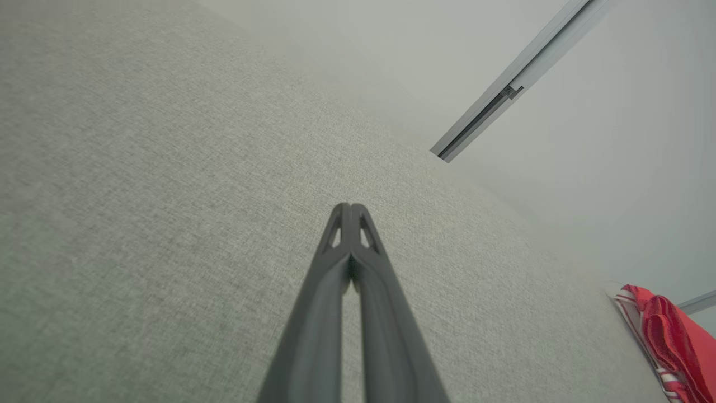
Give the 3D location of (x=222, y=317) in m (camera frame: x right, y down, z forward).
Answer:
(-0.066, 0.061, 0.131)

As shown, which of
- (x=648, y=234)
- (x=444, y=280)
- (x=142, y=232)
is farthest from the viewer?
(x=648, y=234)

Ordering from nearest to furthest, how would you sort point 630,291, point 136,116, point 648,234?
1. point 136,116
2. point 630,291
3. point 648,234

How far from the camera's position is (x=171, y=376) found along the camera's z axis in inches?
4.30

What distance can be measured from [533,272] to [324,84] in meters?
0.367

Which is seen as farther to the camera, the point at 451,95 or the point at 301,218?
the point at 451,95

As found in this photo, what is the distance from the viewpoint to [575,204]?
77.1cm

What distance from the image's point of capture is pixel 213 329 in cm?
12.7

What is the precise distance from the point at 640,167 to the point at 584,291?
21.66 inches

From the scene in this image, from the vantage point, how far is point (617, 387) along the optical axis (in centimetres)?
26.3

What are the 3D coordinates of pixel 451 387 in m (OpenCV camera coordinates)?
(0.060, 0.126, 0.172)

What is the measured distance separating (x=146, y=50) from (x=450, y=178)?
1.209 ft

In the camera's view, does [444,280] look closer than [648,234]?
Yes

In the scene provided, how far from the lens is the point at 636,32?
0.520m

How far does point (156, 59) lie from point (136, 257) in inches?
7.49

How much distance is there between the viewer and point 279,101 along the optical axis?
28.3 cm

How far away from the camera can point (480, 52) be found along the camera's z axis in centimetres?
59.4

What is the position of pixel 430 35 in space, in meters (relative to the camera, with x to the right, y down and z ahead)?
(0.159, -0.342, 0.591)

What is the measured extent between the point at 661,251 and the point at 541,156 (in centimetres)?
55.5

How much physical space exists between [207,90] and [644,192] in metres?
1.035

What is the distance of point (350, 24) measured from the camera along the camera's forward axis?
1.984 feet

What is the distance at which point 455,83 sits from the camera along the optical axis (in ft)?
2.100

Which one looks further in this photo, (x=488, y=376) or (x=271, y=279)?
(x=488, y=376)
